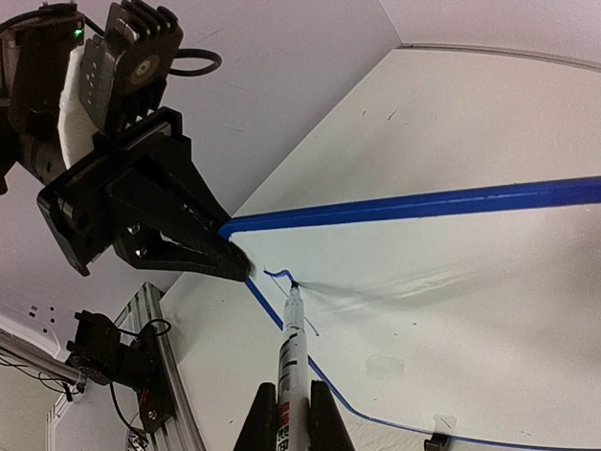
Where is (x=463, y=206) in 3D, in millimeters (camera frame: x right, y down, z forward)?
(44, -5, 82)

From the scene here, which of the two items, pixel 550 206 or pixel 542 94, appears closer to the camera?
pixel 550 206

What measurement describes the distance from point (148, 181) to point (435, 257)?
13.2cm

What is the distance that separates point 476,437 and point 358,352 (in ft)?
0.409

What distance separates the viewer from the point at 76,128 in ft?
0.424

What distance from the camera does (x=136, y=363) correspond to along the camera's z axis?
1.375 feet

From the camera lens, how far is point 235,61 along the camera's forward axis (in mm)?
510

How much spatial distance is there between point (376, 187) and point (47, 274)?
0.598 m

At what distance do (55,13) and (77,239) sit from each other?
0.453 ft

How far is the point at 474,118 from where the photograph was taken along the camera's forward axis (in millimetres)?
386

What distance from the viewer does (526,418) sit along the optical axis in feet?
0.448

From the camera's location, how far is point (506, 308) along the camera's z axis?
9.8 cm

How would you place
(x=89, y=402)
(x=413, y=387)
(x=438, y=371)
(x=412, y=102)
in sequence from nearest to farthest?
(x=438, y=371), (x=413, y=387), (x=412, y=102), (x=89, y=402)

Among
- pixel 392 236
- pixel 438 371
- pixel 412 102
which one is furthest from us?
pixel 412 102

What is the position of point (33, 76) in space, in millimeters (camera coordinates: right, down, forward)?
(-157, -89, 136)

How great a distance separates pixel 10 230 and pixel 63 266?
12.6 centimetres

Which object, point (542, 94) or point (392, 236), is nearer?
point (392, 236)

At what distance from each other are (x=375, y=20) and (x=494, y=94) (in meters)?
0.338

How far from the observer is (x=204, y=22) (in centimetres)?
45.8

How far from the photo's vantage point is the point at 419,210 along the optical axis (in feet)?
0.297

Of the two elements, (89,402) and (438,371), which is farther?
(89,402)

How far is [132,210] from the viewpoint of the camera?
0.468 ft

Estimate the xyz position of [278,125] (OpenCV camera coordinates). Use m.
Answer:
(-0.040, -0.184, 0.592)
